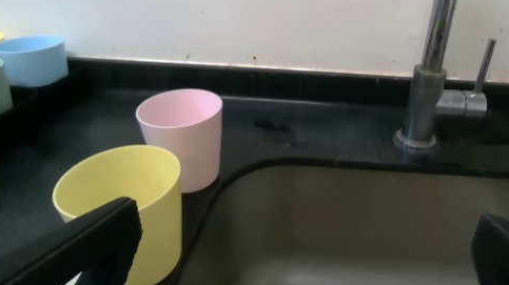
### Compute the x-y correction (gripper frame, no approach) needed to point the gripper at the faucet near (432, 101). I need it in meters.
right by 0.14 meters / down by 0.11 meters

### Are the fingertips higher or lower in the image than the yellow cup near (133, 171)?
lower

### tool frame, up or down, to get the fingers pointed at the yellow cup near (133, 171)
down

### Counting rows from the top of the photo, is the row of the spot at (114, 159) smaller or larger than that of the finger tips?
smaller

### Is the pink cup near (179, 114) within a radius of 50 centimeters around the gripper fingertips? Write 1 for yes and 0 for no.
1

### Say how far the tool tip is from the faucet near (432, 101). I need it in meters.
~0.33 meters

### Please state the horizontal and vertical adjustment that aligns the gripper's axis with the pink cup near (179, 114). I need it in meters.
left by 0.14 meters / down by 0.10 meters

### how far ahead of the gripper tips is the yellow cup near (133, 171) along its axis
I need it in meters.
~0.14 meters

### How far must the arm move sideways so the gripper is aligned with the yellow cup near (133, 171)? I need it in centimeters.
left by 14 centimeters

